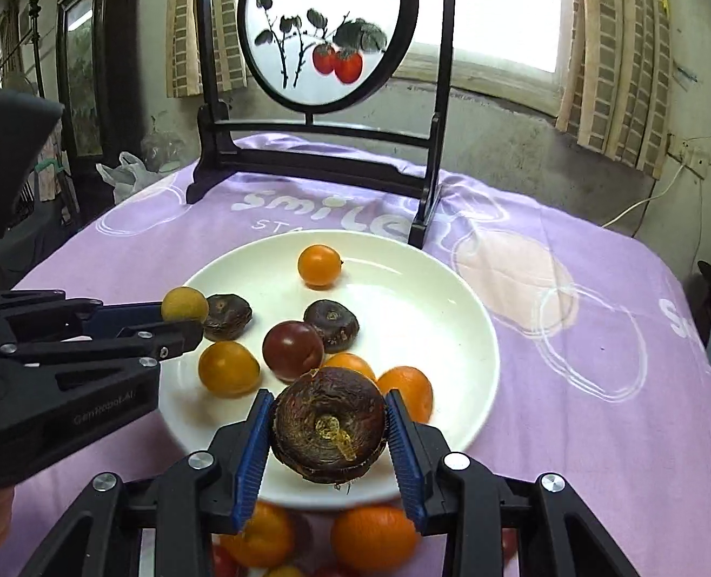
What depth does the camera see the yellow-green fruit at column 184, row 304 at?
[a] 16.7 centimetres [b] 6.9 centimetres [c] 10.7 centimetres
a
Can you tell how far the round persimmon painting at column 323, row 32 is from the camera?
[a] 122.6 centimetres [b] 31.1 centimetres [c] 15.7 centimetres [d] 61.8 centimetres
b
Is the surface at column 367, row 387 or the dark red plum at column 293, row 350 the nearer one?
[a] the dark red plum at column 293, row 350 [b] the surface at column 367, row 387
b
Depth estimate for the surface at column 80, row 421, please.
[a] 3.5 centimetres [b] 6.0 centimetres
b
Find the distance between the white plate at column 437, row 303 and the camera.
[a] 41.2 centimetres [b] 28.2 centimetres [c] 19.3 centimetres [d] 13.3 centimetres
b
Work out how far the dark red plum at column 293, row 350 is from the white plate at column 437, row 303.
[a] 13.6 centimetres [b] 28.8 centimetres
a
